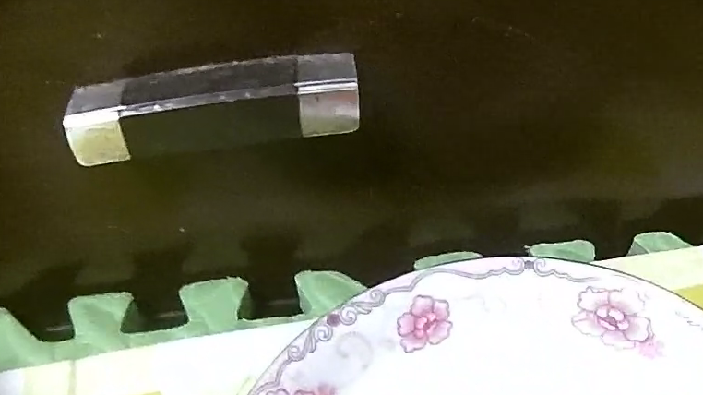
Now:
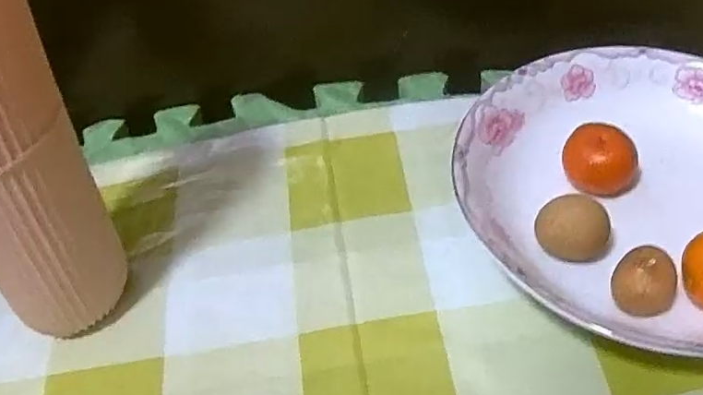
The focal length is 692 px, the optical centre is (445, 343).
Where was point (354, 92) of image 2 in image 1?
[119, 314]
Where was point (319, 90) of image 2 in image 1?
[76, 308]
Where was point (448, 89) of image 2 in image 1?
[246, 309]
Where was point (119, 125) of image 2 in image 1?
out of view
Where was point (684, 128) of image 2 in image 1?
[586, 385]
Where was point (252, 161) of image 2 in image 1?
out of view
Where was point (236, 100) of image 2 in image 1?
out of view
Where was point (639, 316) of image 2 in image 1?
out of view
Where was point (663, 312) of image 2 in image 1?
out of view
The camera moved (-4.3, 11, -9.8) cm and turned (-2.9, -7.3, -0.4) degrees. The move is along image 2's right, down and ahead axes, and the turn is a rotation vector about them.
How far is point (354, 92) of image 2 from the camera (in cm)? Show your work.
Match in image 1: (119, 314)
Lens distortion: too large to triangulate
Depth by eye ≈ 35.3 cm
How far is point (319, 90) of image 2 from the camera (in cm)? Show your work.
Match in image 1: (76, 308)
Lens distortion: too large to triangulate
Depth by eye ≈ 35.4 cm
